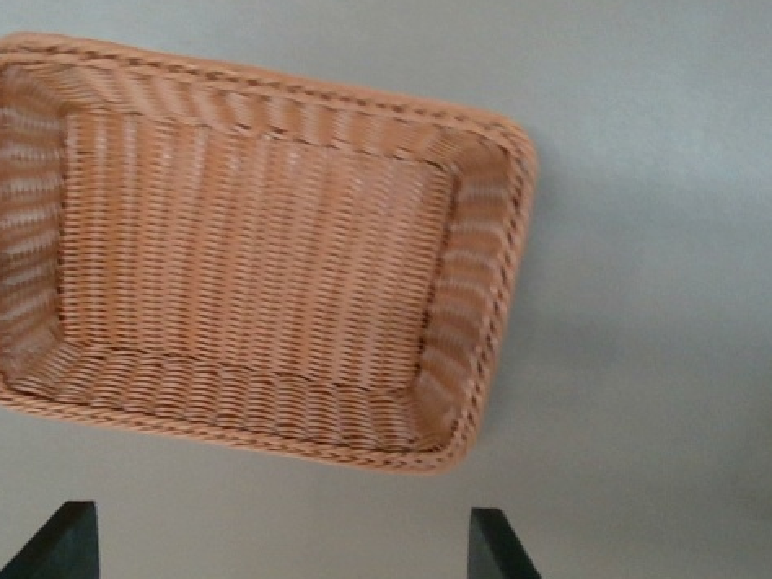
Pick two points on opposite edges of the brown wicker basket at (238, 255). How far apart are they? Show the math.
True size ≈ 24.5 cm
Edges: (204, 439), (263, 71)
Apparent size = √((263 − 204)² + (439 − 71)²) = 373 px
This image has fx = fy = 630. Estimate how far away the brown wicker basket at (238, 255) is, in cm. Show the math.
Depth = focal length × true size ÷ apparent size = 630 × 24.5 ÷ 373 = 41.4 cm
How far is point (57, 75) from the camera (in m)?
0.389
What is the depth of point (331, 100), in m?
0.378
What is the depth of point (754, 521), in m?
0.521
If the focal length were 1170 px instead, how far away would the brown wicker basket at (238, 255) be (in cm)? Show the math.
Depth = focal length × true size ÷ apparent size = 1170 × 24.5 ÷ 373 = 76.8 cm
